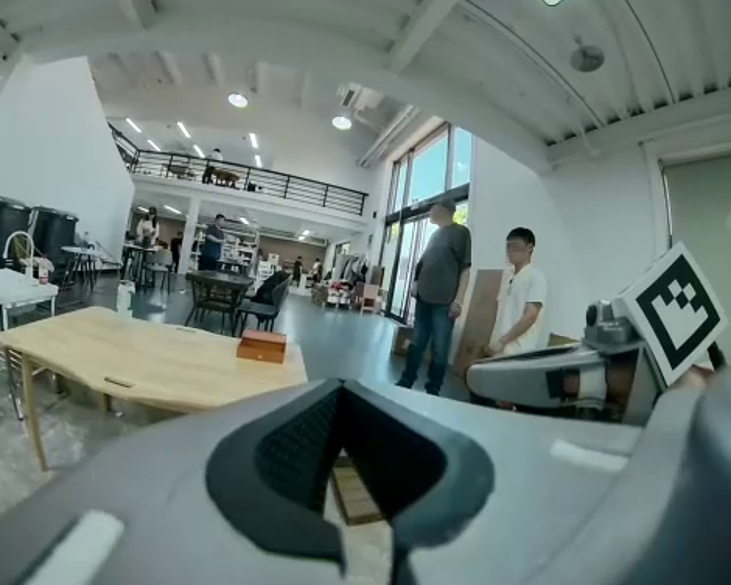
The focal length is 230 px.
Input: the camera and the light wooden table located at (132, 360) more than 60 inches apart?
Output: No
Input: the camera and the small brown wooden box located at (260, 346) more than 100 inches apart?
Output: No
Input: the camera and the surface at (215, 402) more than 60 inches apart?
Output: No
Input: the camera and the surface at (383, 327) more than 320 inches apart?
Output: No
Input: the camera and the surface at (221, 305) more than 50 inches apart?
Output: Yes
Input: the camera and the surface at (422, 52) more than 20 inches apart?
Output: Yes
